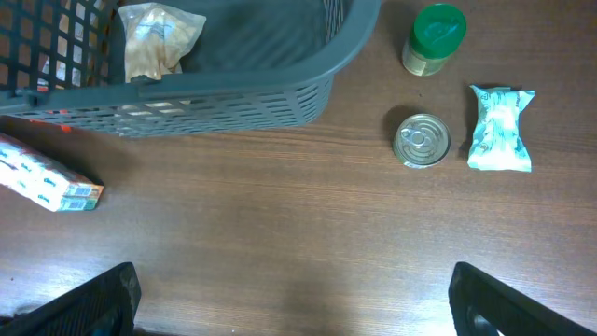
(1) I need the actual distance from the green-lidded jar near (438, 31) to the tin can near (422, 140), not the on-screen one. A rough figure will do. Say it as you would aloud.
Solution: six inches
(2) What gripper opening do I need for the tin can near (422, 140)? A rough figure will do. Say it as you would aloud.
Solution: three inches
